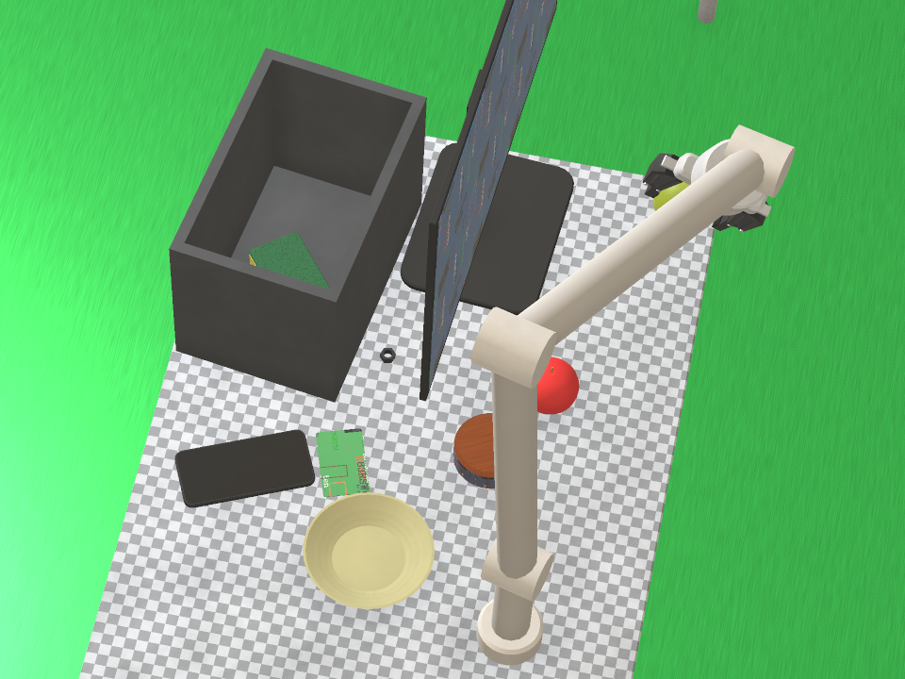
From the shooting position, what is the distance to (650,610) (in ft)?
15.166

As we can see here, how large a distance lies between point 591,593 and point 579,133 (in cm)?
154.8

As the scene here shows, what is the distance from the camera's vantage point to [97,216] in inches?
194.61

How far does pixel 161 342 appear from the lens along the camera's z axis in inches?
190.09

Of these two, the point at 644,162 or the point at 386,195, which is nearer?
the point at 386,195

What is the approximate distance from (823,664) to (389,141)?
121.5 cm

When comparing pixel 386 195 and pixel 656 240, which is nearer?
pixel 656 240

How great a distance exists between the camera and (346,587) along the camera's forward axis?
3.622 metres

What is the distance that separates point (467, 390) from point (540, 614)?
31.9 centimetres

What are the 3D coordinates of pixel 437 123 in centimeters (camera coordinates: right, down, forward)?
(-2.3, -34.1, 505.9)

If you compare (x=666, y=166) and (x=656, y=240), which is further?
(x=666, y=166)

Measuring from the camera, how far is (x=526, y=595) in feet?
11.285

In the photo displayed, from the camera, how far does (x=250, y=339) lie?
3704 millimetres

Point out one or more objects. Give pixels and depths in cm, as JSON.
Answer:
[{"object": "phone", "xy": [244, 468], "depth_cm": 369.7}, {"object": "plate", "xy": [369, 551], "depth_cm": 365.1}]

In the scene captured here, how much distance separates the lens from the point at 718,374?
483.5 cm

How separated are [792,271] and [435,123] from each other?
0.611 metres

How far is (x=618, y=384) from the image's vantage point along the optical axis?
3.784 m

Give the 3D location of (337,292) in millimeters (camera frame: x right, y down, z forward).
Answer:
(-129, -52, 3576)
